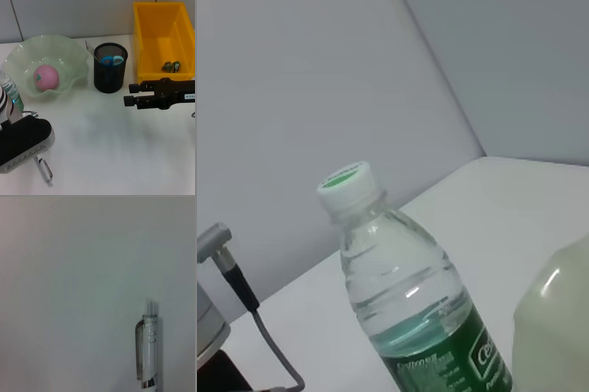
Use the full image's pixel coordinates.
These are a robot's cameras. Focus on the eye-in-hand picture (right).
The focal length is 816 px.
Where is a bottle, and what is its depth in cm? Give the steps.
Pixel: (424, 331)
Edge pixels: (370, 340), (467, 289)
Size in pixels = sqrt((467 - 370)^2 + (340 - 289)^2) = 110 px
Actual size ≈ 5.9 cm
Depth = focal length * actual size / size in pixels = 816 * 5.9 / 110 = 43.8 cm
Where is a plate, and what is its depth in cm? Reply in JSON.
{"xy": [573, 272], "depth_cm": 50.4}
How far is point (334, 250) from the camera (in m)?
0.901
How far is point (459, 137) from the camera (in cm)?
92.6
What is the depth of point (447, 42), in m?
0.852
